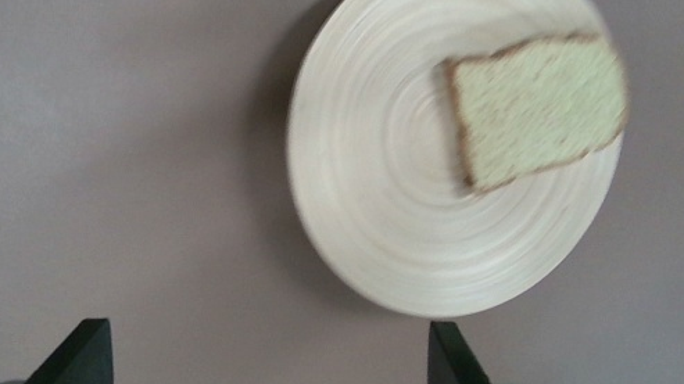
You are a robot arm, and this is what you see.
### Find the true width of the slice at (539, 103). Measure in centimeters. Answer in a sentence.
The width across the slice at (539, 103) works out to 10.8 centimeters.

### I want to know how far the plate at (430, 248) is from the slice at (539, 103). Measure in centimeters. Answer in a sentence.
The actual distance between the plate at (430, 248) and the slice at (539, 103) is close to 15.2 centimeters.

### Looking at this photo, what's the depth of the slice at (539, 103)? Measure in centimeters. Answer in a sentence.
The z-distance from the camera to the slice at (539, 103) is 44.5 centimeters.

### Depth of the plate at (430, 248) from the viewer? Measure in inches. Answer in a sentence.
The plate at (430, 248) lies at roughly 18.1 inches from the camera.

